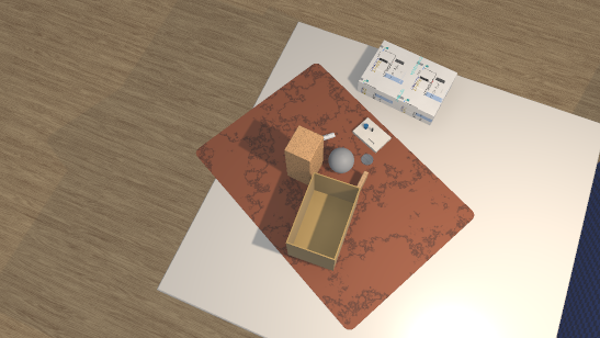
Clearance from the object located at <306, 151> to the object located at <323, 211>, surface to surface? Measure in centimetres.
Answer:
~1.0 centimeters
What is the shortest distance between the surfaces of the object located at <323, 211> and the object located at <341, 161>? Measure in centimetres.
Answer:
~4.2 centimeters
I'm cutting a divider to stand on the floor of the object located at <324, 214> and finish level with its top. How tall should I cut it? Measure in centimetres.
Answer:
~8.8 centimeters
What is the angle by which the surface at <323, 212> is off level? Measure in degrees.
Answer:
~0 degrees
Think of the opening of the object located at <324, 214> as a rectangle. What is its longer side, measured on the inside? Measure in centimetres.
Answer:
~14.2 centimeters
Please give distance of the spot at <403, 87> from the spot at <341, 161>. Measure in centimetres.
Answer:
~22.3 centimeters
